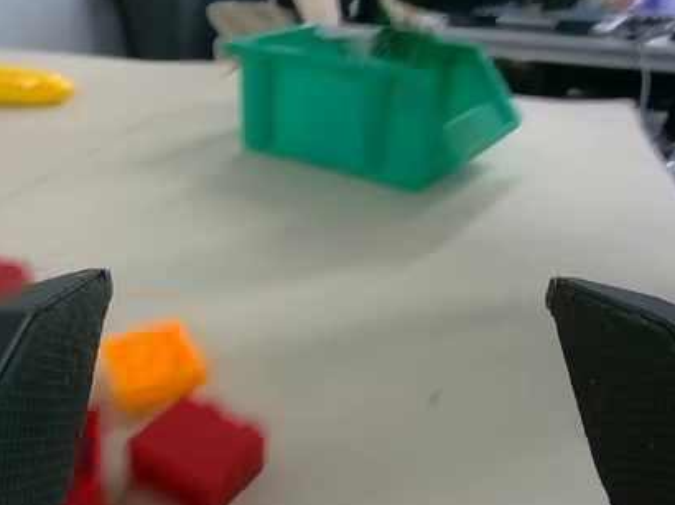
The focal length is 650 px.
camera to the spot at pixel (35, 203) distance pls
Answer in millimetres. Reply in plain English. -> The spot at pixel (35, 203) appears at a camera distance of 410 mm.
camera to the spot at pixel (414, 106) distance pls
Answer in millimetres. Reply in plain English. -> The spot at pixel (414, 106) appears at a camera distance of 451 mm.
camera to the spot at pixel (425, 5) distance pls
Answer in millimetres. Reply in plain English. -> The spot at pixel (425, 5) appears at a camera distance of 433 mm.
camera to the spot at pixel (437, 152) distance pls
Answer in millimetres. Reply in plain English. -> The spot at pixel (437, 152) appears at a camera distance of 465 mm.
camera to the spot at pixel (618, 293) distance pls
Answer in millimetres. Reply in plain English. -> The spot at pixel (618, 293) appears at a camera distance of 97 mm.
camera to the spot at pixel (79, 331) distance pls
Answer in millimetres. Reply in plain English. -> The spot at pixel (79, 331) appears at a camera distance of 86 mm.
